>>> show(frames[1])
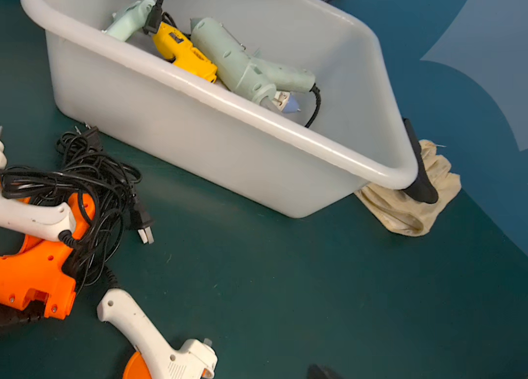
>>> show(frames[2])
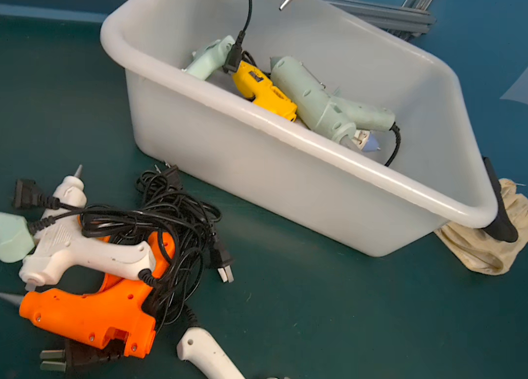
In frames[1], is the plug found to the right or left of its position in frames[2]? left
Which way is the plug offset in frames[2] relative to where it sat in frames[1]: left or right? right
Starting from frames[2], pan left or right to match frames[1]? right
